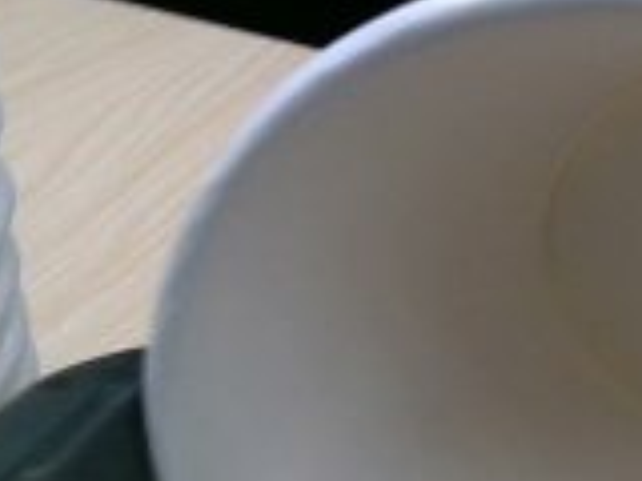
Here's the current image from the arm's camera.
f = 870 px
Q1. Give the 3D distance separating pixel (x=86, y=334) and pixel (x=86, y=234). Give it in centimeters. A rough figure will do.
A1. 7 centimeters

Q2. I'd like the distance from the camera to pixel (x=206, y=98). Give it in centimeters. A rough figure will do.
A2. 49 centimeters

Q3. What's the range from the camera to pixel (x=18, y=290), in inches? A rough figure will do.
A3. 7 inches

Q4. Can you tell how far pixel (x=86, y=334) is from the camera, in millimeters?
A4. 310 millimeters

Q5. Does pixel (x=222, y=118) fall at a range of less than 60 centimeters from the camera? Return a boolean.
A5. true

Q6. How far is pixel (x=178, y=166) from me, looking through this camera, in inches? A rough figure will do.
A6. 16 inches

